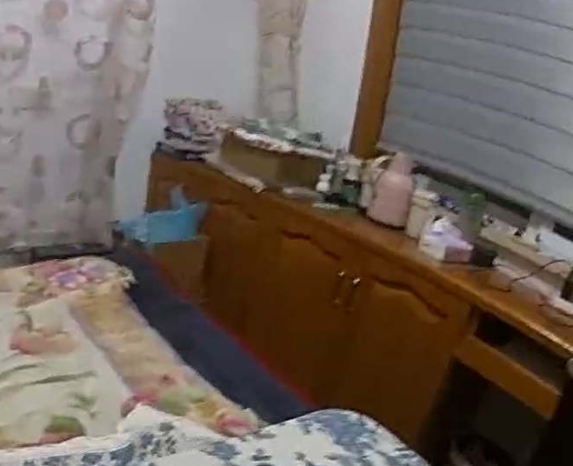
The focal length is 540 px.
Q: What distance separates pixel <32, 150> from the camera? Roughly is fine.
A: Roughly 6 ft from the viewpoint.
Q: In three-dimensional space, how far apart are pixel <26, 142> and pixel <378, 204>? Roughly is fine.
A: Just about 4 ft.
Q: What's the camera's distance to pixel <535, 226>? Roughly is fine.
A: Depth: 6 ft.
Q: What's the range from the camera to pixel <514, 332>? Roughly is fine.
A: Estimated at 5 ft.
Q: Estimate the camera's range to pixel <378, 204>. Roughly is fine.
A: It's roughly 6 ft from the lens.
